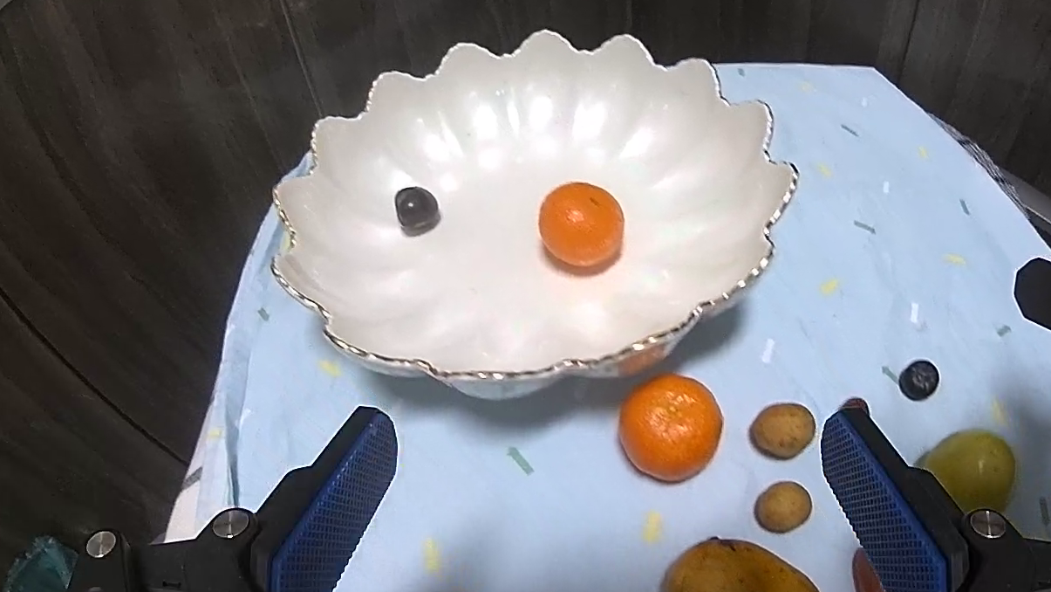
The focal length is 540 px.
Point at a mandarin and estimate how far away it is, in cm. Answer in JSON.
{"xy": [581, 224], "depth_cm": 27.6}
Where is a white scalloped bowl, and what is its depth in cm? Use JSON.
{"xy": [406, 271], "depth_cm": 30.2}
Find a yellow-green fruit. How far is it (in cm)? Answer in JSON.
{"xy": [971, 467], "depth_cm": 17.2}
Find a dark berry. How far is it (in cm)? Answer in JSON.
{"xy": [417, 209], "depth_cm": 31.1}
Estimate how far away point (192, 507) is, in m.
0.20
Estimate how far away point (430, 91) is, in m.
0.35
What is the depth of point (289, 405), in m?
0.25
